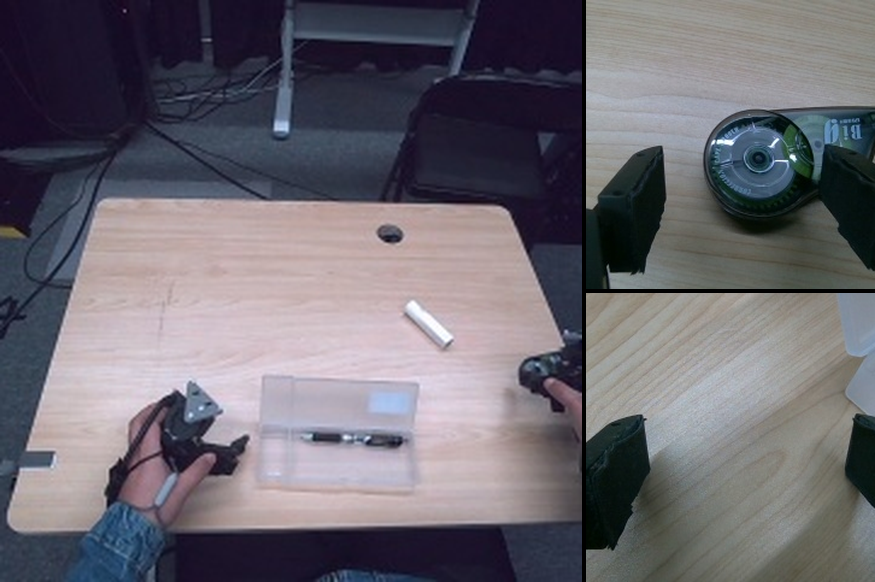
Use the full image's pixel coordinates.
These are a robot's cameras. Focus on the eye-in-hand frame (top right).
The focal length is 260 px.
depth offset the correction tape dispenser located at (779, 159) relative to the point at (614, 233): 4.4 centimeters
depth margin the desk located at (646, 91) over the point at (754, 277): 3.0 centimeters
Euclidean distance the desk located at (646, 91) to the correction tape dispenser located at (779, 159): 8.2 centimeters
